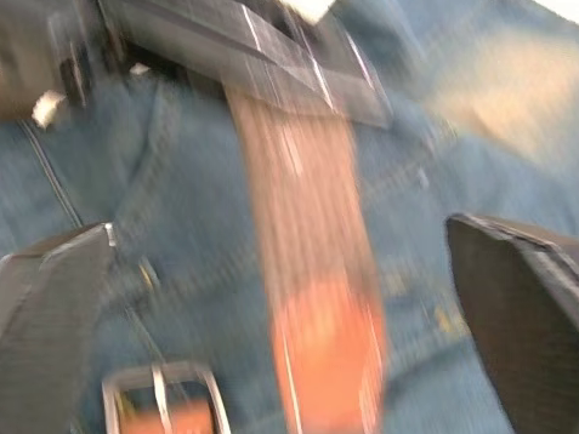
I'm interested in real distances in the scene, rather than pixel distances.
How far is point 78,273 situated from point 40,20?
62 mm

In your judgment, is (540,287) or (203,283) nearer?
(540,287)

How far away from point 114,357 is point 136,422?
0.035 meters

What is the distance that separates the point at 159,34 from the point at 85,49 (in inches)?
0.79

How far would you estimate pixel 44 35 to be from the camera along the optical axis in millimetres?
107

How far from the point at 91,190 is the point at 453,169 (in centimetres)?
21.0

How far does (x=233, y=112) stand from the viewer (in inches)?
4.78

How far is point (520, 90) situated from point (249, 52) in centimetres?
30.8

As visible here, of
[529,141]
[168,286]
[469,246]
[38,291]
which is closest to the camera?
[38,291]

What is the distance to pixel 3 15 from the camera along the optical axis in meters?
0.105

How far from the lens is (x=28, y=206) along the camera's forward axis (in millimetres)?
229

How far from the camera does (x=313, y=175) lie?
0.125 metres

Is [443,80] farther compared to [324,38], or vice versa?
[443,80]

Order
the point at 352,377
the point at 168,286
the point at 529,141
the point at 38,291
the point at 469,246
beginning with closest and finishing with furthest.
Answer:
the point at 38,291 < the point at 469,246 < the point at 352,377 < the point at 168,286 < the point at 529,141

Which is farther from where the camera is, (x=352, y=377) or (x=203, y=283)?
(x=203, y=283)

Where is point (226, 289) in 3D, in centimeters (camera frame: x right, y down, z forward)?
(-3.1, 3.4, 23.1)

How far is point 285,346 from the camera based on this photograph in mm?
121

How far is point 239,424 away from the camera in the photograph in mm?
198

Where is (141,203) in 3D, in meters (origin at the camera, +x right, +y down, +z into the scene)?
(-0.076, -0.007, 0.240)

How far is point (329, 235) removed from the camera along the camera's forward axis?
12.5 centimetres

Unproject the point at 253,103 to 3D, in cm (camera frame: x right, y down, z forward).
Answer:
(-0.9, -2.9, 11.9)

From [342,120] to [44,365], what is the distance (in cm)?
8.9

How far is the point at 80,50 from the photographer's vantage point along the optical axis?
0.115m
